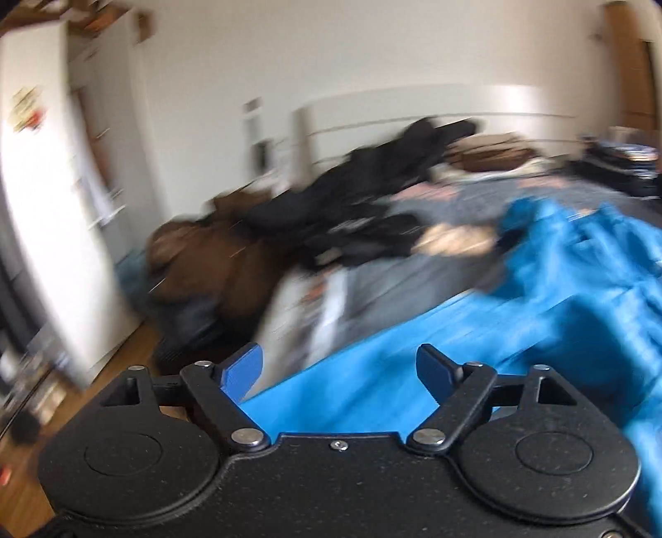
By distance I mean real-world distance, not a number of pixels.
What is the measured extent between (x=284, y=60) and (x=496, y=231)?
152.5cm

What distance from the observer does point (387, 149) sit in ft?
4.257

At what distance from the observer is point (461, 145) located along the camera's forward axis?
3.930ft

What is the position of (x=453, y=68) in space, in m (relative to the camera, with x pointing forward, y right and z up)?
(1.410, 0.656, 1.170)

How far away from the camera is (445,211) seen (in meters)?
0.953

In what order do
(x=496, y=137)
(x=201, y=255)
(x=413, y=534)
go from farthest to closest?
(x=496, y=137) > (x=201, y=255) > (x=413, y=534)

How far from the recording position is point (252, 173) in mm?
1792

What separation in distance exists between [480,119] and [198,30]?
5.961 feet

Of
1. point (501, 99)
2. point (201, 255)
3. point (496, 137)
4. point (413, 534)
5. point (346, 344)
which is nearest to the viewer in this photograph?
point (413, 534)

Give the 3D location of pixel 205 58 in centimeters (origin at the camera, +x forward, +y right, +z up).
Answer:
(146.2, -82.8, 132.6)

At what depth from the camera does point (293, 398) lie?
11.49 inches

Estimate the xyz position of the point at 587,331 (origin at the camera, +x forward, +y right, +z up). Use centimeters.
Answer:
(26.7, 28.5, -6.8)

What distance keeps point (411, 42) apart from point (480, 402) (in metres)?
1.903

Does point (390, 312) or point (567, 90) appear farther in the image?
point (567, 90)

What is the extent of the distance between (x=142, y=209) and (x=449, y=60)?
1953mm

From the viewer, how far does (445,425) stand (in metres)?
0.065

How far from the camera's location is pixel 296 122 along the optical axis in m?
1.643

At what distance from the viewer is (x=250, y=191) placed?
1029mm

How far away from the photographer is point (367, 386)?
290mm

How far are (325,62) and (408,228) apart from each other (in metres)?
1.313

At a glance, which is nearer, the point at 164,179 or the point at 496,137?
the point at 496,137

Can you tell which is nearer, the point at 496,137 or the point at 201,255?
the point at 201,255

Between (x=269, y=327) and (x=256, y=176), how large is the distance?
144.6 centimetres
